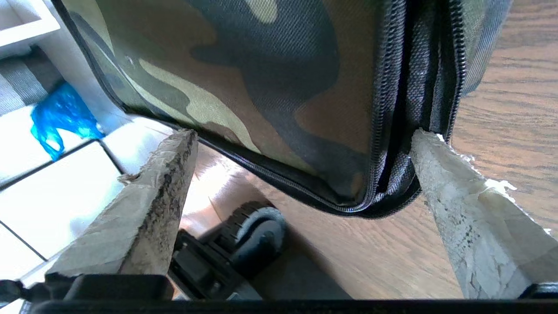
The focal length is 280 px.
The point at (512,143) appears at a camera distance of 23.5 cm.
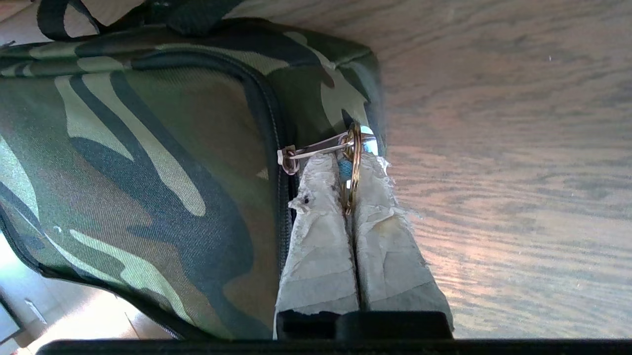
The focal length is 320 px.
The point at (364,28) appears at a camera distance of 25.4 cm.
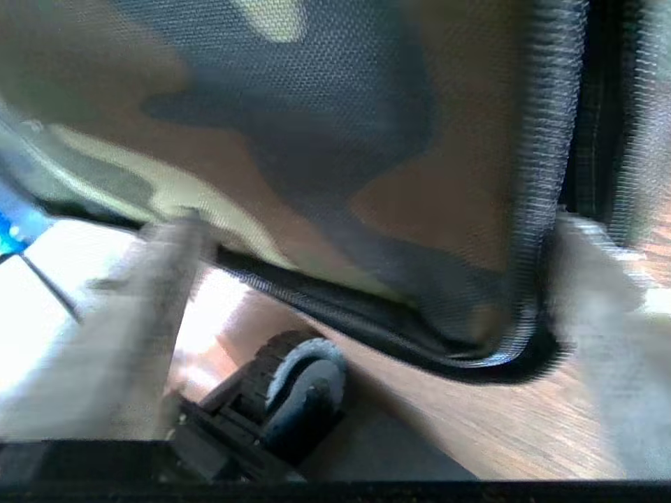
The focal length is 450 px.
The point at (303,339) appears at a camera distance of 60.3 cm.
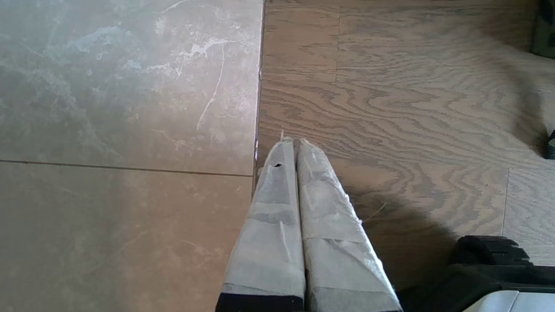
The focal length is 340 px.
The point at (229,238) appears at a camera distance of 59.1 cm.
